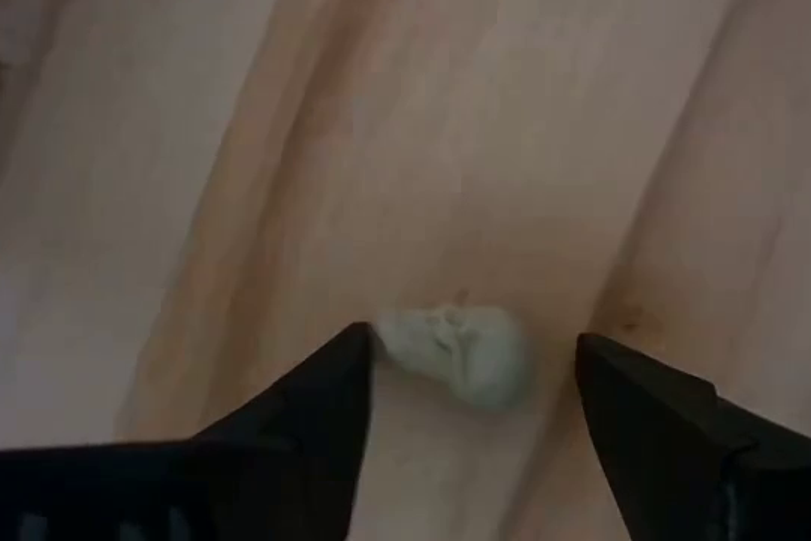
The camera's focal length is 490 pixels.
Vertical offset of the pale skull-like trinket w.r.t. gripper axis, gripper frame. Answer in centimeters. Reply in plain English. On the wrist cam picture, the pale skull-like trinket is away from where the fingers aim, vertically, by 0.5 centimeters up.
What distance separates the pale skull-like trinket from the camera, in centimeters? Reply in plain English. In this image, the depth of the pale skull-like trinket is roughly 10.2 centimeters.
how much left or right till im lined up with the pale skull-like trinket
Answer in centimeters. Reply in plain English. Seen from the wrist camera, the pale skull-like trinket is offset from the fingertips by 0.9 centimeters to the left.
